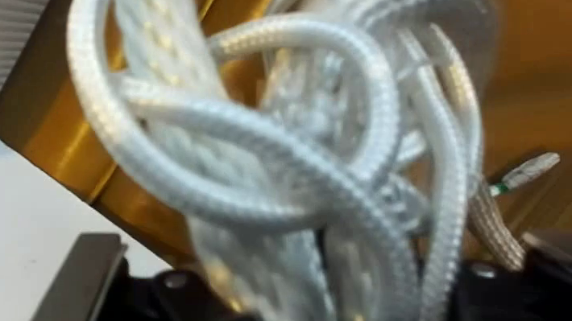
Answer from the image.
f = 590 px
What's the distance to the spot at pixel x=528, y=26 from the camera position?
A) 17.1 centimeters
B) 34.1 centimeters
B) 34.1 centimeters
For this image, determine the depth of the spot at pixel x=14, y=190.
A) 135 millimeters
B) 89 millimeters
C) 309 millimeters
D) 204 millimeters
C) 309 millimeters
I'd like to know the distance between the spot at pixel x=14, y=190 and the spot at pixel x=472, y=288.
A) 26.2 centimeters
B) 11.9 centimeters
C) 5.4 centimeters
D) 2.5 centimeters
A) 26.2 centimeters
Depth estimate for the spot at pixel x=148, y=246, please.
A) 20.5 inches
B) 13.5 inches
B) 13.5 inches
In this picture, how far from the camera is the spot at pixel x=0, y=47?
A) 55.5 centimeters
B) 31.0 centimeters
B) 31.0 centimeters
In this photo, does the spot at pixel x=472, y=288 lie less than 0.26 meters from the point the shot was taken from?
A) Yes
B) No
A) Yes
